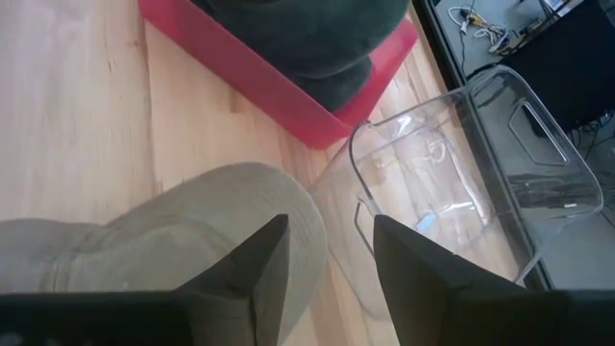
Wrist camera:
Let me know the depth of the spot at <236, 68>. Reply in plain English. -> Roughly 28.6 cm.
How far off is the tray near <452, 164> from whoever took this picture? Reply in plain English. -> Roughly 39.6 cm from the viewpoint.
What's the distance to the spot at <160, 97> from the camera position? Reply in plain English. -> Approximately 28.0 cm.
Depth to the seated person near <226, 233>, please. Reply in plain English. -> I can't tell, because I don't see any seated person.
